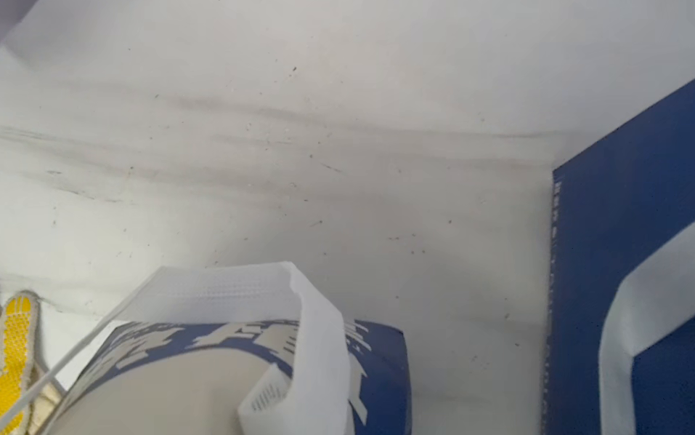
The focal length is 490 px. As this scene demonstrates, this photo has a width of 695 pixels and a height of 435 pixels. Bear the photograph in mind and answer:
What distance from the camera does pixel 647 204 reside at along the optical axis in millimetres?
274

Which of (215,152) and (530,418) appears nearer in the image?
(530,418)

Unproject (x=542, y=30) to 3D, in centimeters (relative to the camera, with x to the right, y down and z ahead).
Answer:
(13.7, -13.2, 42.5)

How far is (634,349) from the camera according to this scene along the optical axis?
25.3 cm

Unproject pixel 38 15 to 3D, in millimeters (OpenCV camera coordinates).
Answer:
(-327, -205, 455)

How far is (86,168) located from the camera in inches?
15.98

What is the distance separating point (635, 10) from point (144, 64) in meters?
0.39

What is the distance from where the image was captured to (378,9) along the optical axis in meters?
0.44

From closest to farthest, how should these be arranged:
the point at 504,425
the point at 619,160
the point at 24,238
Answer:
the point at 619,160 < the point at 504,425 < the point at 24,238

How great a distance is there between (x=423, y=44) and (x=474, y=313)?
0.20m

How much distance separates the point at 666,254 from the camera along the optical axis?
23.1cm

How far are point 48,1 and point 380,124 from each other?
14.73 inches

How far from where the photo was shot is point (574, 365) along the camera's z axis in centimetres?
30.3

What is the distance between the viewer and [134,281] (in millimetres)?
378

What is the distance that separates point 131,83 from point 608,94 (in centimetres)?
37.9

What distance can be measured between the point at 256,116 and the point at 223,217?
0.285ft

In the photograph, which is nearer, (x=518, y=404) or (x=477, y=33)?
(x=518, y=404)

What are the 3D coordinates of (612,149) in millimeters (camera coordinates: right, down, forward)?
(134, -34, 315)

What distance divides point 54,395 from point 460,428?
299 mm

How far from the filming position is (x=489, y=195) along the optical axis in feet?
1.28

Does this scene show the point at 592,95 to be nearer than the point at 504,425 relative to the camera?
No

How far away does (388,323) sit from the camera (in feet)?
1.21

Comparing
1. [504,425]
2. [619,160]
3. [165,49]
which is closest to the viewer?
[619,160]
